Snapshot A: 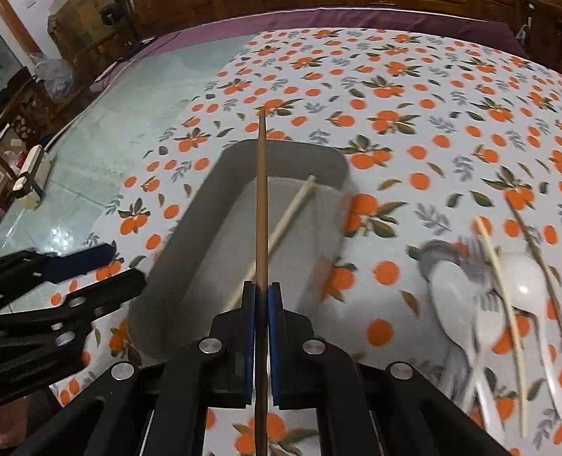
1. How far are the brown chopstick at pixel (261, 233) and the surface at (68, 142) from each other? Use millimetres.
749 millimeters
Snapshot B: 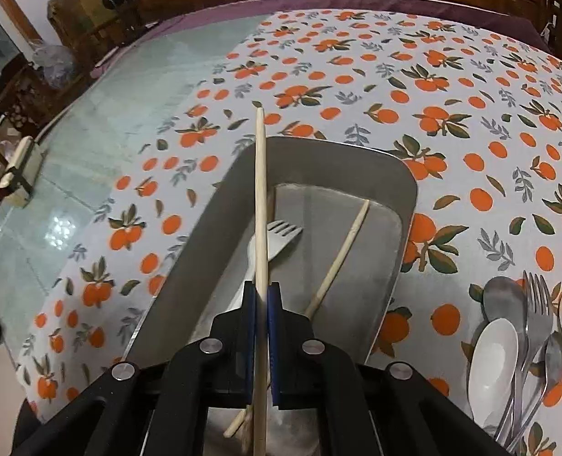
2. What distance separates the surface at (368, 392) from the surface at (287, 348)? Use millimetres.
29 millimeters
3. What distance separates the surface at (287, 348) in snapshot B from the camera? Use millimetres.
81 millimeters
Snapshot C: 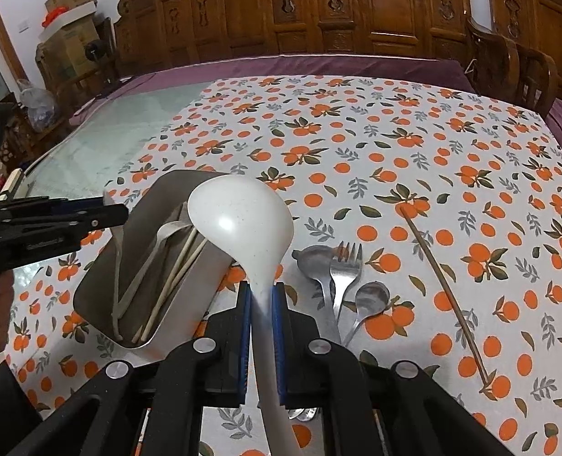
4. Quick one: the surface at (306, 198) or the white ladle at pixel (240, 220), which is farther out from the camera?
the surface at (306, 198)
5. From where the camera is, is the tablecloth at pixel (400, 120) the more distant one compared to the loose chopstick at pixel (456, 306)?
yes
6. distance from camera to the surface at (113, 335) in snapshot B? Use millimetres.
206 millimeters
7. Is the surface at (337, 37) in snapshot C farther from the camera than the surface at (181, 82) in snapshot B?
yes
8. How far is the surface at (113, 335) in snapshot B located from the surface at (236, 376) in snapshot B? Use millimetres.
200 millimeters
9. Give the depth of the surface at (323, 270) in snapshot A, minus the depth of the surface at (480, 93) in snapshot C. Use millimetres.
-455 millimeters
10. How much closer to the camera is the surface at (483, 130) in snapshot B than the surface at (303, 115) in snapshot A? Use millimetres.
130 millimeters
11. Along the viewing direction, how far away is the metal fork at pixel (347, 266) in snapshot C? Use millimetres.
253 millimeters
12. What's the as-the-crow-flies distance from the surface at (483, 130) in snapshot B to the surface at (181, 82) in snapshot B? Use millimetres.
445 millimeters
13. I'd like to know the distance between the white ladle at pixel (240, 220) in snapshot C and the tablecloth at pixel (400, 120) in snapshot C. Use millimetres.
410 millimeters
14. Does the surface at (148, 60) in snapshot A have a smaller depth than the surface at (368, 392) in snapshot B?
no
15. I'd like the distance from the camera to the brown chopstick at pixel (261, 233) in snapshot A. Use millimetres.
129 millimeters
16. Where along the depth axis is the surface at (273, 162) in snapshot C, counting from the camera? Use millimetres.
392 millimeters
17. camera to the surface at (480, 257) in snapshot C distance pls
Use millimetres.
242 millimeters
